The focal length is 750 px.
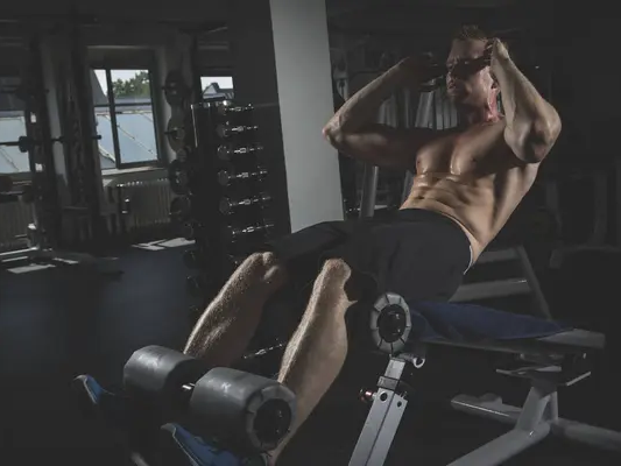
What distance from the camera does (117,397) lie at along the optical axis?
1.44m

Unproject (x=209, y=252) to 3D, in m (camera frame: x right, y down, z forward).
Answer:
(-0.38, 0.07, 2.82)

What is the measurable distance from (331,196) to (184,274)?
190 centimetres

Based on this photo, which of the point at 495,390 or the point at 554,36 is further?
the point at 554,36

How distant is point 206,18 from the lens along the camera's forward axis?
248 inches

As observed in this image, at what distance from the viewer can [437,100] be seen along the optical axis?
352 cm

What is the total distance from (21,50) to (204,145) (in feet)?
14.1

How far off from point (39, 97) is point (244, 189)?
10.4 feet

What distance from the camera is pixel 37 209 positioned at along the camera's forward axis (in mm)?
5721

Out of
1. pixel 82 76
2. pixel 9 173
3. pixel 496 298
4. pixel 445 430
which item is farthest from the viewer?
pixel 9 173

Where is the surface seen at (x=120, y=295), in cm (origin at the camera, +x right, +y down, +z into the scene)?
(-108, 35, 426)

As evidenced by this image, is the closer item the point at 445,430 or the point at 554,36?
the point at 445,430

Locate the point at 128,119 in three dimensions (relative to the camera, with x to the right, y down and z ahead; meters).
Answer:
(-1.77, -1.11, 7.30)

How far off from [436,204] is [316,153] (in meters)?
1.32

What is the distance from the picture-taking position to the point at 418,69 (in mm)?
1934

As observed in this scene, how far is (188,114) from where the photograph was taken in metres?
2.81

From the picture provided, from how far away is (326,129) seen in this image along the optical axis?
2056 mm

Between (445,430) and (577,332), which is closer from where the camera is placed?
(577,332)

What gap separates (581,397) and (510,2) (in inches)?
215

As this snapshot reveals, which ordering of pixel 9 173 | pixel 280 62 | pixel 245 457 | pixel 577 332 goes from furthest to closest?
pixel 9 173 → pixel 280 62 → pixel 577 332 → pixel 245 457

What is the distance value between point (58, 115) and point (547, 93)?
406 cm

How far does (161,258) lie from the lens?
557 centimetres

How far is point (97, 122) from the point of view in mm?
6915
